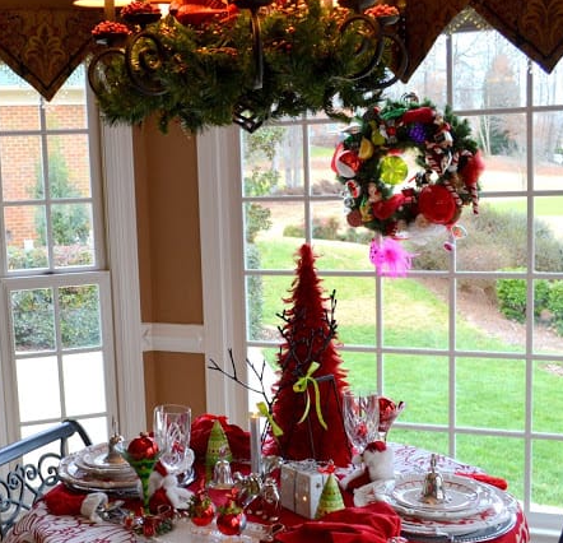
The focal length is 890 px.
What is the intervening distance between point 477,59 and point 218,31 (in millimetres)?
1836

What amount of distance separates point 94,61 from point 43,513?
107cm

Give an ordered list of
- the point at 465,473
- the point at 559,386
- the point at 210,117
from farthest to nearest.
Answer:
the point at 559,386
the point at 465,473
the point at 210,117

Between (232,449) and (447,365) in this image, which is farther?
(447,365)

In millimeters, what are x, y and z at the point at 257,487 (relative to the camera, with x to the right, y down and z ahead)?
(-56, 510, 2093)

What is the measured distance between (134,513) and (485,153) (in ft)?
6.61

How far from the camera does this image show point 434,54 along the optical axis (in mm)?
3462

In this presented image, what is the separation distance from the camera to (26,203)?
380 cm

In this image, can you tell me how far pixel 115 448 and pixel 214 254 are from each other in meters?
1.53

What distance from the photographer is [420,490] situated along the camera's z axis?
6.95ft

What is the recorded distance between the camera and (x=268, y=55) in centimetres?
177

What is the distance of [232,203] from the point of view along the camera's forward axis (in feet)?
12.4

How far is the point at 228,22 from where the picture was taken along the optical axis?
1818 millimetres

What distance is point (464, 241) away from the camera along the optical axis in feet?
11.6

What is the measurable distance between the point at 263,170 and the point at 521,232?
43.1 inches

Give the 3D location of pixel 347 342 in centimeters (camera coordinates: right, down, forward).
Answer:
(27, 30, 373)

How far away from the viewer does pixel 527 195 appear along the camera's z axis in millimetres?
3384

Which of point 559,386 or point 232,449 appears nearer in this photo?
point 232,449

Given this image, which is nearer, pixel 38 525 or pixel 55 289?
pixel 38 525

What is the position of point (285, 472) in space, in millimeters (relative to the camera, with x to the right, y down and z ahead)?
(11, 483, 2134)

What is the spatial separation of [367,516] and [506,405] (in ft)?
6.38

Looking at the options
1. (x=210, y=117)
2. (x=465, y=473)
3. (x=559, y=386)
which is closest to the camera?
(x=210, y=117)

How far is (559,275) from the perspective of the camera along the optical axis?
3.36 m
